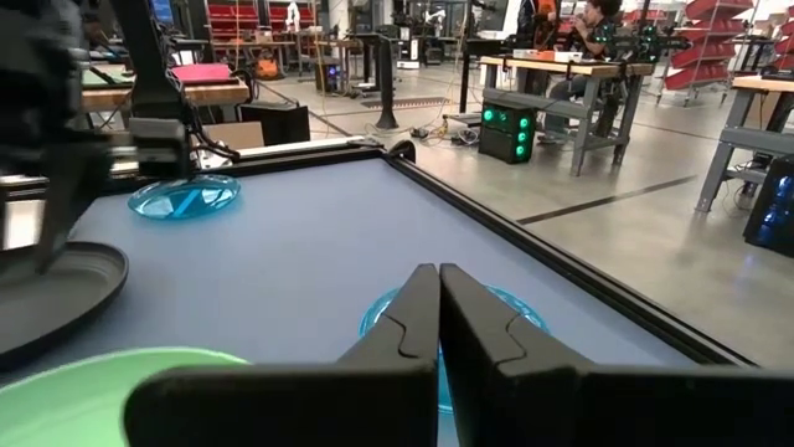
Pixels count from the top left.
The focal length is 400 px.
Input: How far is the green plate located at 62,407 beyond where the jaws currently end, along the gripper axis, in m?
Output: ~0.107 meters
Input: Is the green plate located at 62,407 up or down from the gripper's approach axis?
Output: down
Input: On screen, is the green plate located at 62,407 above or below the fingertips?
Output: below
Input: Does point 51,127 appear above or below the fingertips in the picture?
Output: above
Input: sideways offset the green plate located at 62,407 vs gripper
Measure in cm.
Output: 23.5 centimeters left
